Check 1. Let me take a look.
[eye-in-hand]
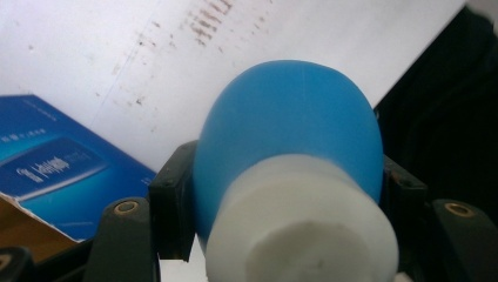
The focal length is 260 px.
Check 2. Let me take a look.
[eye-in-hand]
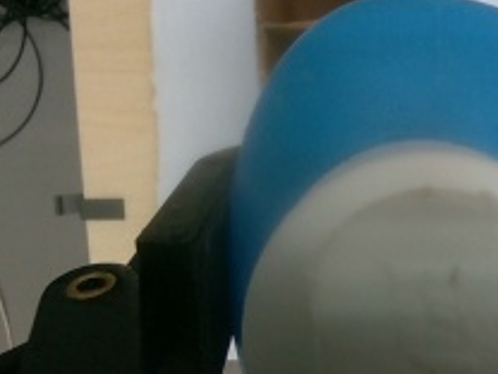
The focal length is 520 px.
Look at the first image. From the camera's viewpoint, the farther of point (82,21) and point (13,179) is point (82,21).
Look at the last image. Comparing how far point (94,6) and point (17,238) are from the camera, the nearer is point (94,6).
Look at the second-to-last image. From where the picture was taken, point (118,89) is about 34.6 centimetres away.
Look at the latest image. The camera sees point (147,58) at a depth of 50.0 centimetres.
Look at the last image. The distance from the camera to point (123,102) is 51.4 centimetres.
